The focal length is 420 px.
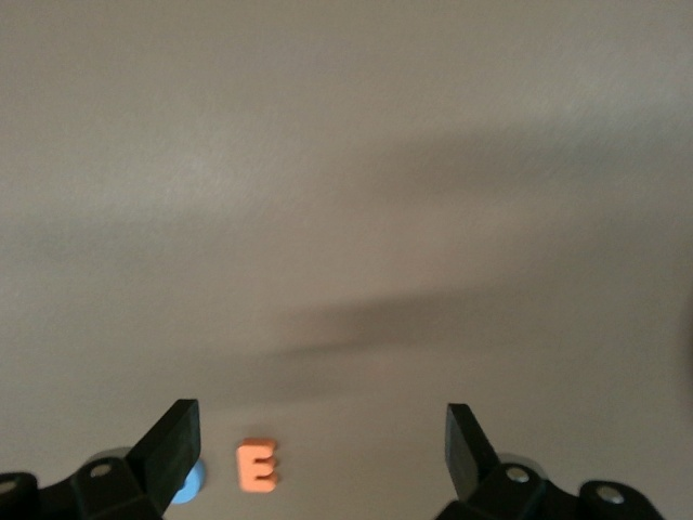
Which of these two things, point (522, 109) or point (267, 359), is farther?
point (267, 359)

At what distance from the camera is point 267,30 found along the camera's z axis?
0.674ft

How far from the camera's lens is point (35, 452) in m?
0.26

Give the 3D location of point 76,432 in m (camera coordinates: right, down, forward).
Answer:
(-0.170, 0.105, 0.259)

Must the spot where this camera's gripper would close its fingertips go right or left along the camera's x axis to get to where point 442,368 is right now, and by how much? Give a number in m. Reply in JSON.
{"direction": "right", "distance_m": 0.063}

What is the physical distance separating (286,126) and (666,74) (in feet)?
0.62

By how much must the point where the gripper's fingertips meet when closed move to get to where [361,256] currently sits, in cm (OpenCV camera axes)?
(1.6, -6.7, 6.3)

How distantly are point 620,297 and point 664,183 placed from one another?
0.204 feet

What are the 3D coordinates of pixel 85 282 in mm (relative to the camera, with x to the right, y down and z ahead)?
(-151, 10, 238)

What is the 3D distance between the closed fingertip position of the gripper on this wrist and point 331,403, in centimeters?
8.5

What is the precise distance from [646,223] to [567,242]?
4.1 centimetres

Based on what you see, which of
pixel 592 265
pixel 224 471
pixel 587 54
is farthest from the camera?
pixel 224 471

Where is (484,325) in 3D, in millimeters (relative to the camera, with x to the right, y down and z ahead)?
(75, 34, 233)

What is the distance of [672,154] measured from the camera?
0.21m

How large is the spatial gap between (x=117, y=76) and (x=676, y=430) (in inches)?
14.36

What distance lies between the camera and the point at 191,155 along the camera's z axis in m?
0.22

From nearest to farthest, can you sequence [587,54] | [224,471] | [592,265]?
[587,54] < [592,265] < [224,471]

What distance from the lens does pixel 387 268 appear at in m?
0.23

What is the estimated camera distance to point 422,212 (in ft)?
0.72

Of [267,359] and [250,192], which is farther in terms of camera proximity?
[267,359]

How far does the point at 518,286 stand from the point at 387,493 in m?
0.15

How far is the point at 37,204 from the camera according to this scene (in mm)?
229

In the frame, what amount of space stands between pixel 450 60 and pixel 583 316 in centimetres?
15.3

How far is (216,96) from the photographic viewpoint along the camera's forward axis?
0.699ft

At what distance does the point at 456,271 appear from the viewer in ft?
0.74

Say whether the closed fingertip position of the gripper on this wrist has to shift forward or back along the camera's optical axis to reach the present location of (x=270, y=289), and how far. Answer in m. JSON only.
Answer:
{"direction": "forward", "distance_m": 0.070}

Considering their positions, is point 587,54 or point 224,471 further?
point 224,471
